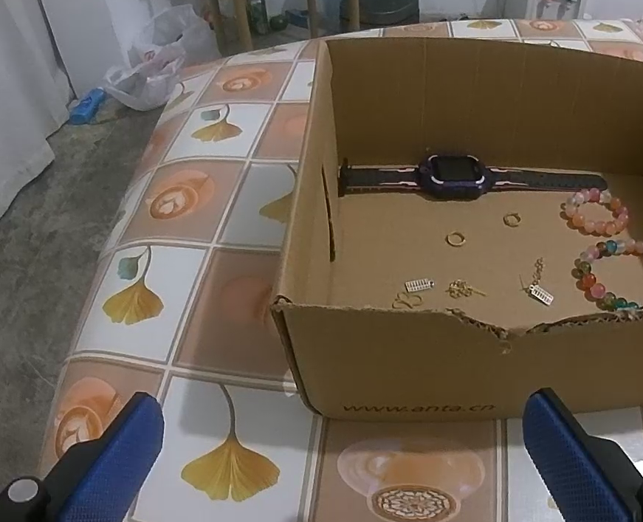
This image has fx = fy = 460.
Q: distance between the cardboard box at (401, 363) and the table at (268, 511)?
approximately 11.3 cm
Could you figure out which of the table at (268, 511) and point (12, 253) is farther away?
point (12, 253)
If I'm looking through this camera, how far away is point (19, 450)?
approximately 70.5 cm
Need the farther of point (404, 95) and the cardboard box at (401, 363) from the camera.
point (404, 95)
What's the range from the camera to the tiled bench at (231, 319)?
approximately 29.0 cm
quick check: point (23, 71) or the watch at (452, 173) closer to cam?
the watch at (452, 173)
